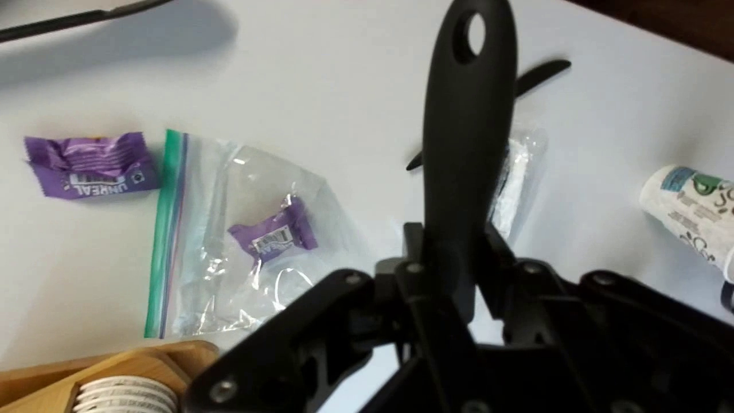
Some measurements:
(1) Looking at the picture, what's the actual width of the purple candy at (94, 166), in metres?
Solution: 0.041
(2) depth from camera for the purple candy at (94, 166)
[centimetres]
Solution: 27.9
